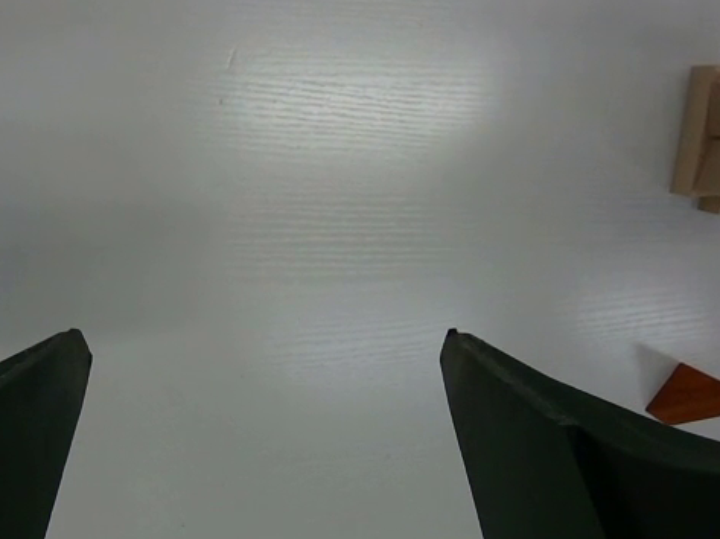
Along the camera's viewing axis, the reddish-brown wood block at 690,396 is thirty-nine centimetres out.
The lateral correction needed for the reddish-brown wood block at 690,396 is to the right.
